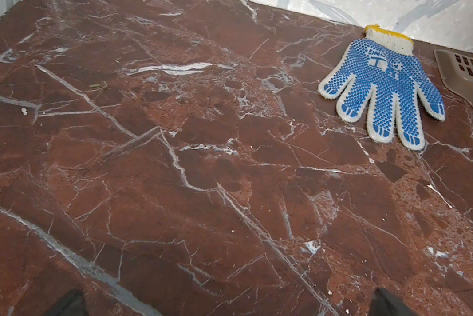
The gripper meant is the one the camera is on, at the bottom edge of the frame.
Q: How close are the fingertips to the blue dotted glove, distance-wise?
A: I estimate 38.8 centimeters.
